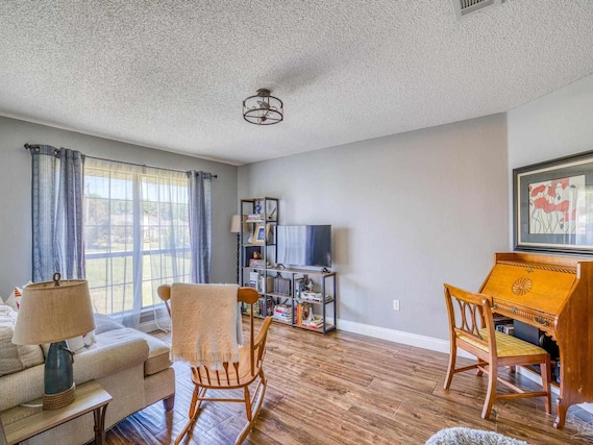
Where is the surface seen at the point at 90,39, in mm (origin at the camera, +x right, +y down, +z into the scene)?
(-1201, -1066, 1673)

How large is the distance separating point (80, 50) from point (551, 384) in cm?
390

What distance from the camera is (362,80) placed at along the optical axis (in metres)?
2.19

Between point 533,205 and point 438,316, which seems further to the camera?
point 438,316

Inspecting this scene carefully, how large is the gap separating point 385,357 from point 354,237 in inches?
56.6

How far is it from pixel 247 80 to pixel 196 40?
20.5 inches

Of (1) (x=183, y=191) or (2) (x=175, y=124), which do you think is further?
(1) (x=183, y=191)

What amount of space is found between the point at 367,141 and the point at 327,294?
6.83 feet

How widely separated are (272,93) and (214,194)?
104 inches

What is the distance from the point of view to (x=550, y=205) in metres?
2.41

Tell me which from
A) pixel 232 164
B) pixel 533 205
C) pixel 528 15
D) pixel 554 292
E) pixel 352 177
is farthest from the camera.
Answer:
pixel 232 164

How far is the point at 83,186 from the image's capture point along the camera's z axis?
3.22 m

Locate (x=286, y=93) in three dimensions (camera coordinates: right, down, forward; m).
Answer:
(-0.09, -1.06, 2.39)

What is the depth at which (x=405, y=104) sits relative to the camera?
2.64m

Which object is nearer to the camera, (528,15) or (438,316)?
(528,15)

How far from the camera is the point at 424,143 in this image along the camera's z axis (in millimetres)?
3273

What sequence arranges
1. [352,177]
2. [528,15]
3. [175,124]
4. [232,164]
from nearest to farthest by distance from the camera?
[528,15] < [175,124] < [352,177] < [232,164]

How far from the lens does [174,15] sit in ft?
4.91

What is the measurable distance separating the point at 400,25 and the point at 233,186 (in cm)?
383

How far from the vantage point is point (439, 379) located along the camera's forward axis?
257 centimetres

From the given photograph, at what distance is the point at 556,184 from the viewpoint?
2373mm

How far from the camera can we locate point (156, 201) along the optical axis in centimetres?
391

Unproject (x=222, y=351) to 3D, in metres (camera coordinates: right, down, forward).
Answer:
(-0.44, 0.77, 1.73)
